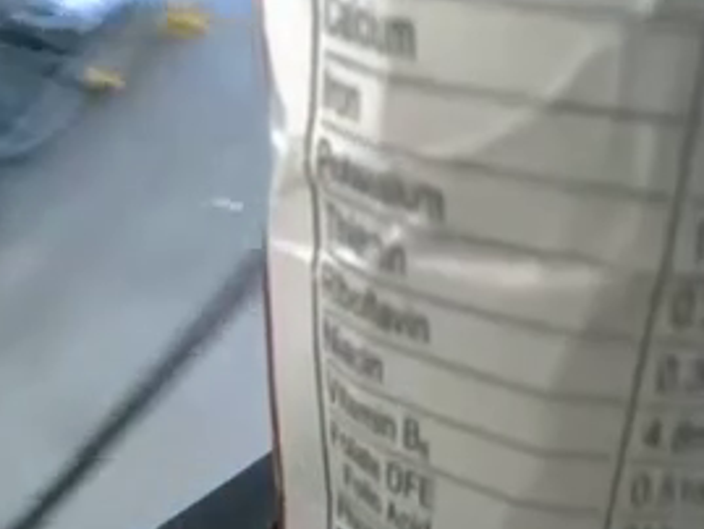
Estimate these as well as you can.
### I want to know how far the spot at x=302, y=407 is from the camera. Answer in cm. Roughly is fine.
The spot at x=302, y=407 appears at a camera distance of 6 cm.

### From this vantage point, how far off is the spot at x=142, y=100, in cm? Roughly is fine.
Looking through the camera, the spot at x=142, y=100 is about 272 cm away.

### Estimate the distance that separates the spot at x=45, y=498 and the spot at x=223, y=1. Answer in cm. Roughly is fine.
A string stretched from the spot at x=45, y=498 to the spot at x=223, y=1 would measure 179 cm.

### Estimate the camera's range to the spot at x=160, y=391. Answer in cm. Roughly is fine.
Seen from the camera, the spot at x=160, y=391 lies at a depth of 182 cm.

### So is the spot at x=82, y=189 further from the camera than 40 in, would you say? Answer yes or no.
yes

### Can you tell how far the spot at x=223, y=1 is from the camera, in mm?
The spot at x=223, y=1 has a depth from the camera of 2918 mm.

